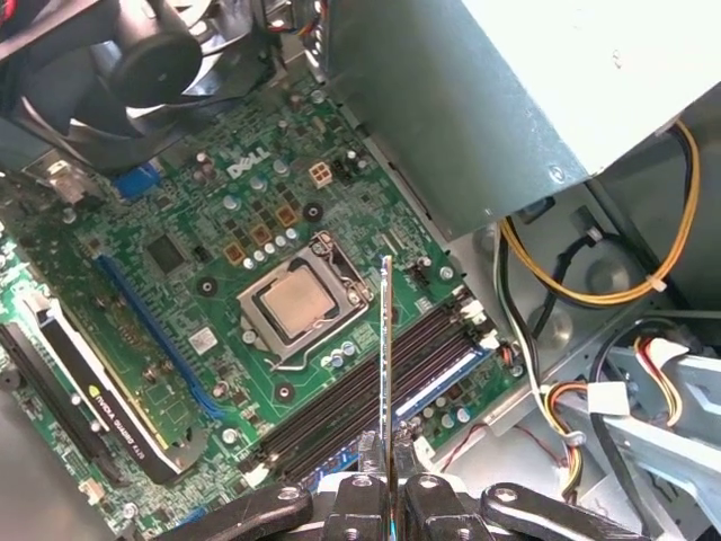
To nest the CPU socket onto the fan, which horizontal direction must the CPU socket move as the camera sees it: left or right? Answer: left
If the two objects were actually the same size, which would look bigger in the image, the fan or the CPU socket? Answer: the fan
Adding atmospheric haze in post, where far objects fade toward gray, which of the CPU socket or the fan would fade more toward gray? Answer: the CPU socket
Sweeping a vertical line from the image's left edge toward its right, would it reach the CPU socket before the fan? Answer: no
